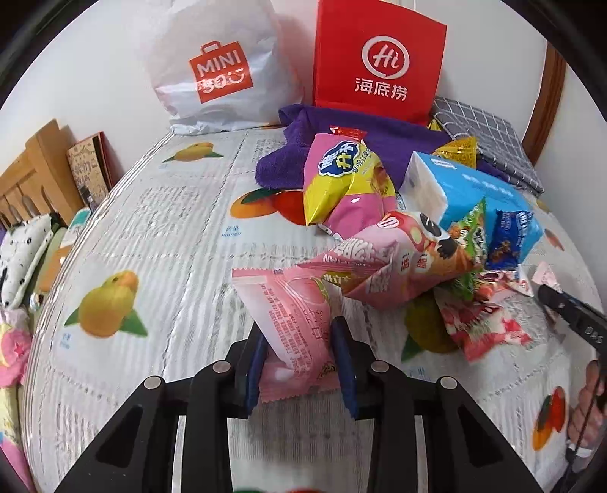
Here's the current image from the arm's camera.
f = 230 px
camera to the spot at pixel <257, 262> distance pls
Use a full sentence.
The image puts the spot at pixel <257, 262> at a depth of 16.5 cm.
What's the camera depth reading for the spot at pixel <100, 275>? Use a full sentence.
The camera is separated from the spot at pixel <100, 275> by 14.7 cm.
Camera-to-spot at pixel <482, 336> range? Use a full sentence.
From where the picture was taken, the spot at pixel <482, 336> is about 10.2 cm away.
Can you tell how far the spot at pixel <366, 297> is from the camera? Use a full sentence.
Relative to the camera, the spot at pixel <366, 297> sits at a depth of 11.7 cm.
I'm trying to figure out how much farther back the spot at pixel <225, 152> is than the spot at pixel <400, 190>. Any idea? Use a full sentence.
The spot at pixel <225, 152> sits deeper in the scene than the spot at pixel <400, 190>, by 5.4 cm.
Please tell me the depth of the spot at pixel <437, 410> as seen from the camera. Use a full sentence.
The distance between the camera and the spot at pixel <437, 410> comes out to 5.6 cm.
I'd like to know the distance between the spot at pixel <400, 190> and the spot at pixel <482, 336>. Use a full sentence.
A string stretched from the spot at pixel <400, 190> to the spot at pixel <482, 336> would measure 17.3 cm.
